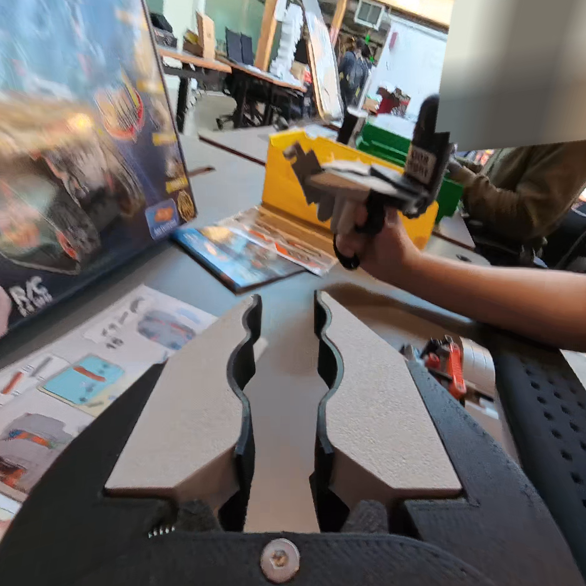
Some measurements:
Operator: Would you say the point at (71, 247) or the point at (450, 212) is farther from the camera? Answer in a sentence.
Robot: Between the point at (71, 247) and the point at (450, 212), the object deeper in the scene is the point at (450, 212).
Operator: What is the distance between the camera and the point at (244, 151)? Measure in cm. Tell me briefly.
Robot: The depth of the point at (244, 151) is 90.5 cm.
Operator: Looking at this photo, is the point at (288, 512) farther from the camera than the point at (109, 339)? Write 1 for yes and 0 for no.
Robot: 0
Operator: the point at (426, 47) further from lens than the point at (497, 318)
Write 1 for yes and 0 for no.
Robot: 1
